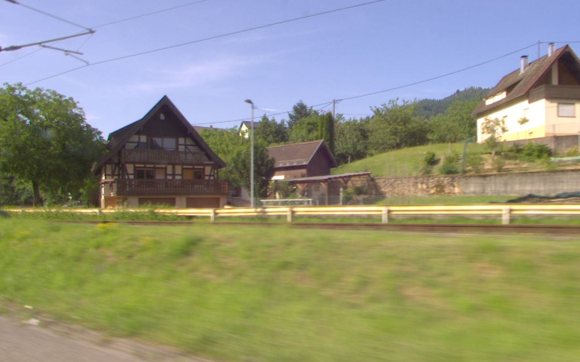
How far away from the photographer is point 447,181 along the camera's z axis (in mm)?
33493

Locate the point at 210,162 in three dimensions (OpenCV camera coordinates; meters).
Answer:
(-6.89, -1.55, 40.07)

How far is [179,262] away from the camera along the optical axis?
25.3 ft

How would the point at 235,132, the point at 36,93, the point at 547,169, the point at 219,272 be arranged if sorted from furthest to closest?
the point at 235,132, the point at 36,93, the point at 547,169, the point at 219,272

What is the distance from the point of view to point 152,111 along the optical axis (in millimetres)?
38140

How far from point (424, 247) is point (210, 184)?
32.3 m

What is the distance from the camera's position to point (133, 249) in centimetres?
883

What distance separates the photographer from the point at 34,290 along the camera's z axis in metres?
6.75

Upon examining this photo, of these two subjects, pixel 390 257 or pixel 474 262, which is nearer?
pixel 474 262

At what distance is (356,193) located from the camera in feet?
110

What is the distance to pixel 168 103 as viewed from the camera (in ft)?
129

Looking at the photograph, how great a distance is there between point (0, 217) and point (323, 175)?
23796mm

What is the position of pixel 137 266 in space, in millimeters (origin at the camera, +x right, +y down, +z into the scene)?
(-2643, 1431, 7982)

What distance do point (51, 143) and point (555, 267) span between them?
4709cm

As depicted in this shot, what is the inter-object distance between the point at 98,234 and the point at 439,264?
24.3 ft

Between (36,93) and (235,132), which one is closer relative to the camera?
(36,93)

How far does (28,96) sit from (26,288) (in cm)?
4625

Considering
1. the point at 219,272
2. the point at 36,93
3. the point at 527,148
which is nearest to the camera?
the point at 219,272

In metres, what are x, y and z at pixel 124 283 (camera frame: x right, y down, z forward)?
(-2.40, 1.45, 6.69)

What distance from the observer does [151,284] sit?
21.9 feet

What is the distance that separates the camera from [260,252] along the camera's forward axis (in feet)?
23.4

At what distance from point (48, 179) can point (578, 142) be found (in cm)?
4968

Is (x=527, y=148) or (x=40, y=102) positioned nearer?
(x=527, y=148)
